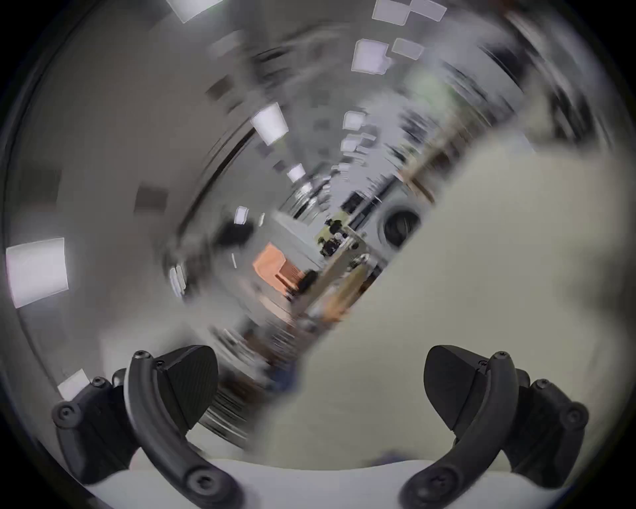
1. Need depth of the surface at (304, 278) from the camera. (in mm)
1667 mm
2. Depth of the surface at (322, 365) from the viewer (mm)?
682 mm
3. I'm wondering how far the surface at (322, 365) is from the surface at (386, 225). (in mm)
1140 mm
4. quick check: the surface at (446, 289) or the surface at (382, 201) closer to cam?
the surface at (446, 289)
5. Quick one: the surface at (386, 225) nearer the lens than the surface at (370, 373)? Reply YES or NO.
NO
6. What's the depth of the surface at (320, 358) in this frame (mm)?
759 mm
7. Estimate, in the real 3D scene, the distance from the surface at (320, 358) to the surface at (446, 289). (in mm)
613 mm
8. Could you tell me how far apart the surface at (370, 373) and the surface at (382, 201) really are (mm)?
1264 mm
